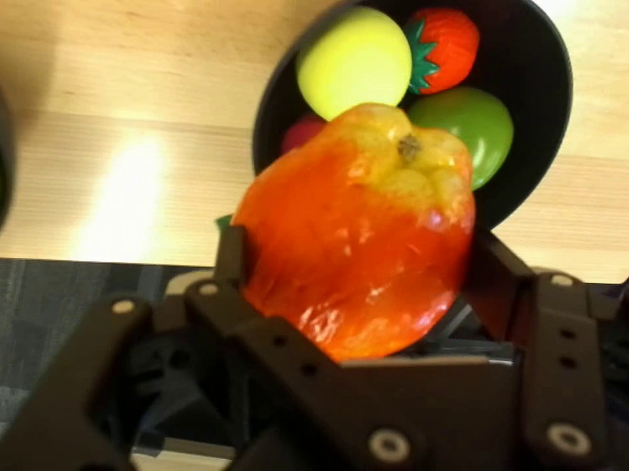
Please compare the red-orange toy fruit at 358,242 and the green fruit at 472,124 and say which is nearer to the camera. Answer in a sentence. Weighing the red-orange toy fruit at 358,242 against the green fruit at 472,124 for camera distance, the nearer is the red-orange toy fruit.
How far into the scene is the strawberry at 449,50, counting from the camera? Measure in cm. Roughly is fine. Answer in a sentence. The distance from the camera to the strawberry at 449,50 is 26 centimetres.
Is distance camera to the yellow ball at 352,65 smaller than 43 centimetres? yes
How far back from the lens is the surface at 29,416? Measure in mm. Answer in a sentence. In camera coordinates, the surface at 29,416 has a depth of 76 millimetres.
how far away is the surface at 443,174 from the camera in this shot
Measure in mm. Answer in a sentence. The z-distance from the camera to the surface at 443,174 is 144 millimetres.
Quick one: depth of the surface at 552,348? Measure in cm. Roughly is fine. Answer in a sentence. The range from the camera to the surface at 552,348 is 9 centimetres.
